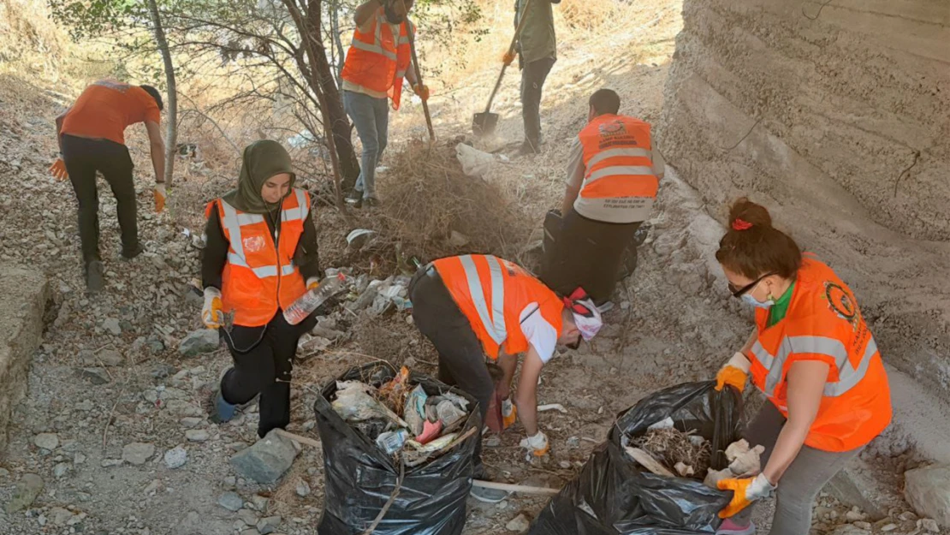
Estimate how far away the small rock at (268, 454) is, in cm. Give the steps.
Edge pixels: (246, 480), (288, 438)
Actual size ≈ 23.1 cm
Size in pixels = √((288 − 246)² + (480 − 438)²) = 59 px
Focal length ≈ 660 px
Distance = focal length × actual size / size in pixels = 660 × 23.1 / 59 = 258.4 cm
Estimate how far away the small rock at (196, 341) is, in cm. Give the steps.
Edge pixels: (177, 348), (219, 338)
Actual size ≈ 21.8 cm
Size in pixels = √((219 − 177)² + (348 − 338)²) = 43 px
Distance = focal length × actual size / size in pixels = 660 × 21.8 / 43 = 334.6 cm
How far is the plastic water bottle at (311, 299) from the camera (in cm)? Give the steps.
Edge pixels: (285, 320), (344, 274)
Actual size ≈ 28.0 cm
Size in pixels = √((344 − 285)² + (320 − 274)²) = 75 px
Distance = focal length × actual size / size in pixels = 660 × 28.0 / 75 = 246.4 cm
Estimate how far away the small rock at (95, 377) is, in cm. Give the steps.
Edge pixels: (82, 376), (108, 376)
Actual size ≈ 12.2 cm
Size in pixels = 108 − 82 = 26 px
Distance = focal length × actual size / size in pixels = 660 × 12.2 / 26 = 309.7 cm
